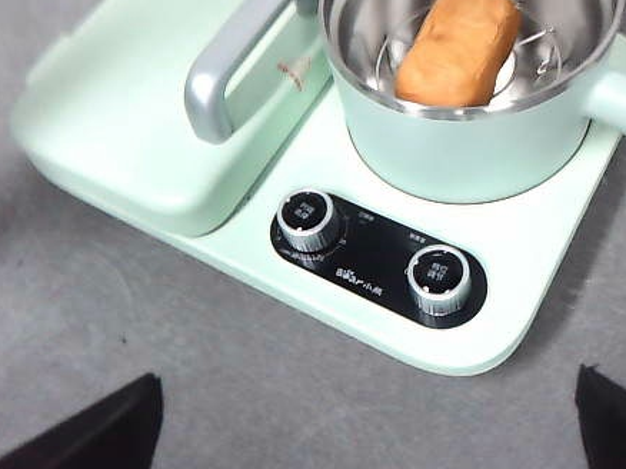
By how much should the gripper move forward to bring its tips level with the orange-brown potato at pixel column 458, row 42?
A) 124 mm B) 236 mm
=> B)
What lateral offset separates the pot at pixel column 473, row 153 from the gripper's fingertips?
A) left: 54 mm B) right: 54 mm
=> B)
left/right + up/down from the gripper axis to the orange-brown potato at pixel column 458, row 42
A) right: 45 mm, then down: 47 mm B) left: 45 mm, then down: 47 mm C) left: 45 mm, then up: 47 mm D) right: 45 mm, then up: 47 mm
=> D)
